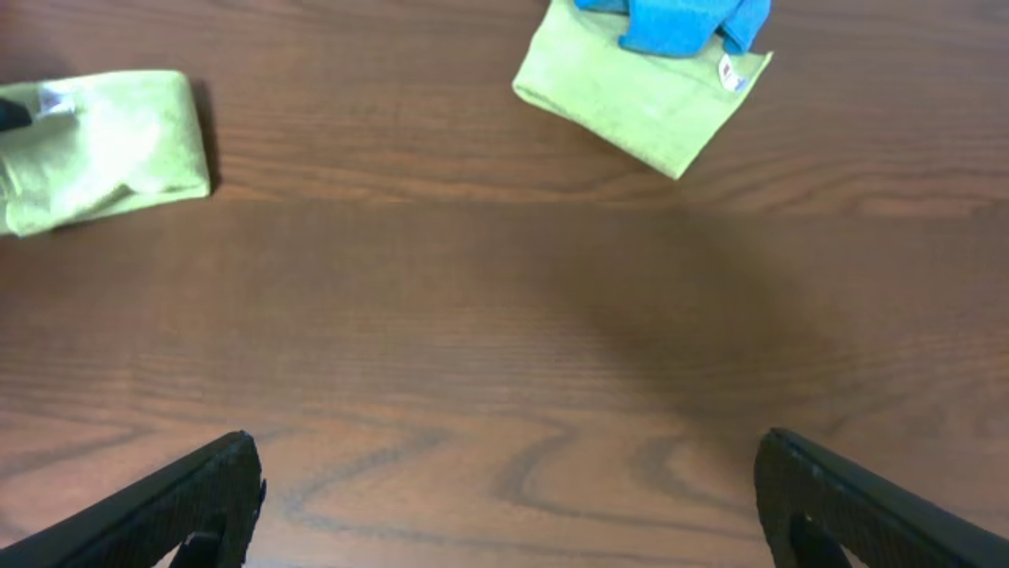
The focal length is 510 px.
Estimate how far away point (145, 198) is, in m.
0.40
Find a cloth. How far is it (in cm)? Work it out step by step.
Position in the image: (106, 160)
Endpoints: (77, 77), (107, 214)
Size in the image = sqrt((107 - 77)^2 + (214 - 77)^2) = 140 px
True size: about 10.9 cm
Distance from the camera = focal length * true size / size in the image = 510 * 10.9 / 140 = 39.7 cm
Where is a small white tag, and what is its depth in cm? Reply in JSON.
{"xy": [733, 81], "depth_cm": 46.8}
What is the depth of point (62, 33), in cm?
47.3
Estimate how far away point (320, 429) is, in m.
0.34
